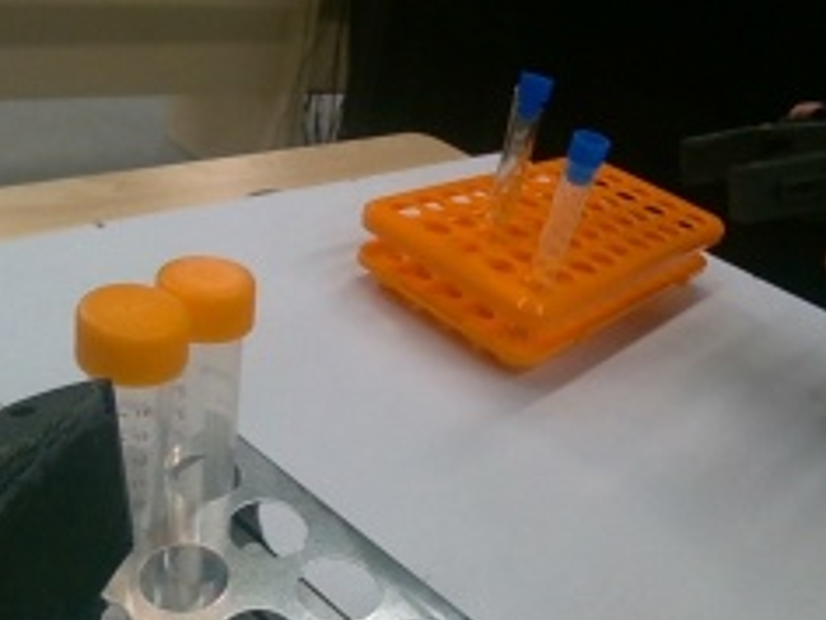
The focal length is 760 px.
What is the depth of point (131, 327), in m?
0.141
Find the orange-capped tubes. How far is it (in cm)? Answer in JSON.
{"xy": [159, 348], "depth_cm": 14.4}
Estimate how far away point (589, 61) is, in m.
1.258
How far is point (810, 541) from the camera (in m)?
0.341
